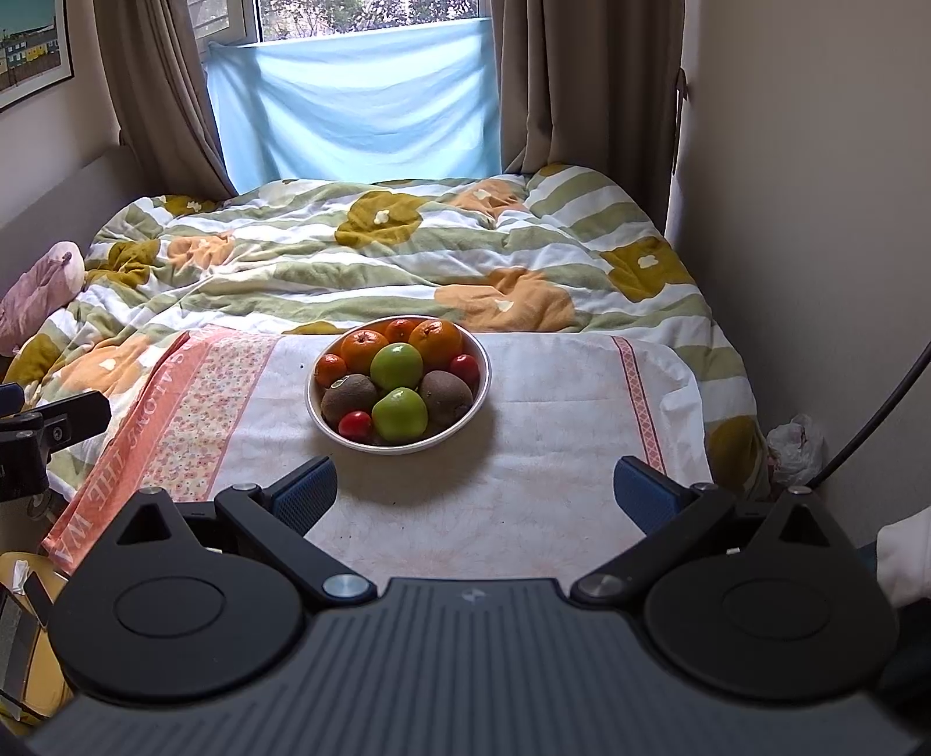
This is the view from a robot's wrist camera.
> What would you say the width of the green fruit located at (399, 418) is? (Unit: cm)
5.2 centimetres.
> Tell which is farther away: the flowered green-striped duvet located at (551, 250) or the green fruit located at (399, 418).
The flowered green-striped duvet.
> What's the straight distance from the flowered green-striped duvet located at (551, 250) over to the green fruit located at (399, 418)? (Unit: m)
0.692 metres.
